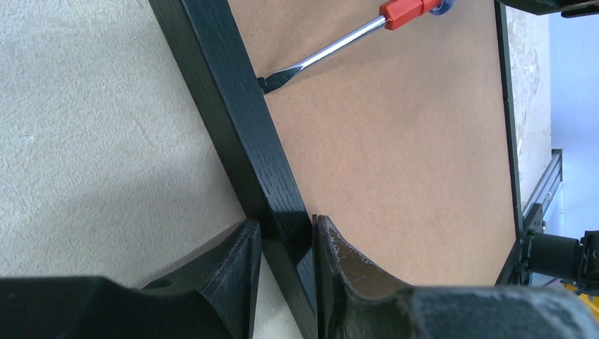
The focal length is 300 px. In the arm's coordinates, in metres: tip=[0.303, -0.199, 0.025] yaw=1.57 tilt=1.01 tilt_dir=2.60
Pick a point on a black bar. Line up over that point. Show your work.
Black bar: at (196, 21)
Spot straight below the gripper: (288, 223)
Offset right in the picture ≈ -0.049 m
Offset up in the picture ≈ 0.079 m
Picture right, in the arm's axes = (cos(yaw), sin(yaw)) = (cos(1.57), sin(1.57)) = (0.001, 1.000)
Picture up, in the arm's axes = (-sin(yaw), cos(yaw)) = (-1.000, 0.001)
Move = offset right × picture right + offset up × picture up = -0.049 × (0.001, 1.000) + 0.079 × (-1.000, 0.001) = (-0.079, -0.049) m
Goal = tip + move = (0.303, -0.199) + (-0.079, -0.049) = (0.224, -0.248) m
Distance to move = √((-0.079)² + (-0.049)²) = 0.093 m
Lined up before moving (within 0.02 m)? 0.093 ≥ 0.02, so no
